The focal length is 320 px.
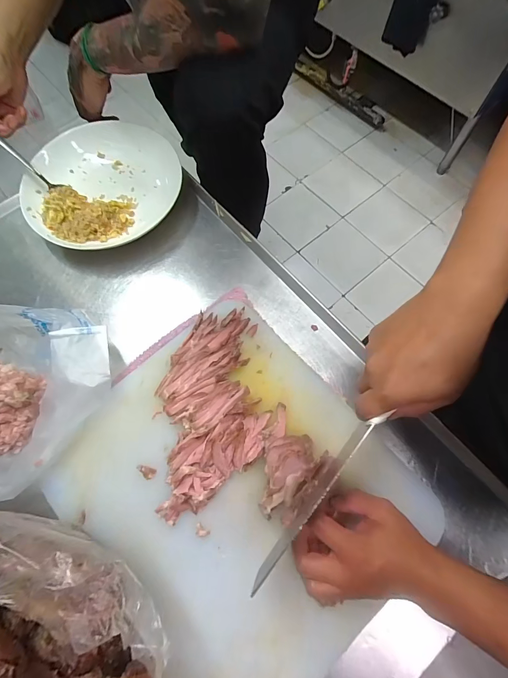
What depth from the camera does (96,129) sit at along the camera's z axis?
0.575 m

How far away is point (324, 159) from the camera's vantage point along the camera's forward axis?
1.640m

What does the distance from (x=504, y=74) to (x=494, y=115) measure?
0.377 meters

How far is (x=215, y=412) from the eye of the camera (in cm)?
40.4

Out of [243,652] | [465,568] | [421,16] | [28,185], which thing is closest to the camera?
[465,568]

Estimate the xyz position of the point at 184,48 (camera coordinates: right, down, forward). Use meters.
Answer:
(-0.092, -0.385, 0.429)

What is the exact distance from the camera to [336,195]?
5.354 feet

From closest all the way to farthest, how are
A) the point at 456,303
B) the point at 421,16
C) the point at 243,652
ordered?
the point at 456,303
the point at 243,652
the point at 421,16

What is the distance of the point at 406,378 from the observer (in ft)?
0.846

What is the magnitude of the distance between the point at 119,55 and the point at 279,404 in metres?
0.545

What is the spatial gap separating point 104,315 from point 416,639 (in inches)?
22.36

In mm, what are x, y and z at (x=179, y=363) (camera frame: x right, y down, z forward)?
(-100, 33, 436)

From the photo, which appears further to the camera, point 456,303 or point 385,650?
point 385,650

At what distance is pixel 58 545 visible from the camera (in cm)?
28.6

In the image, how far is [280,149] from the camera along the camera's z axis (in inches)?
65.31

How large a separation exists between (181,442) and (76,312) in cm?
22.1

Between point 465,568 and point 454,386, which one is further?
point 465,568

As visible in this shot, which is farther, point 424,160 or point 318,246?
point 424,160

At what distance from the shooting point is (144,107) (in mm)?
841

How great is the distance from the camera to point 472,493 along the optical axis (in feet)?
1.321

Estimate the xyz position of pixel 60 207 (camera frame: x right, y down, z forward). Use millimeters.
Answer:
(-313, -213, 524)

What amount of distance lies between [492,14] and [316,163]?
760 millimetres

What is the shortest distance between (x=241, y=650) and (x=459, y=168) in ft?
6.442
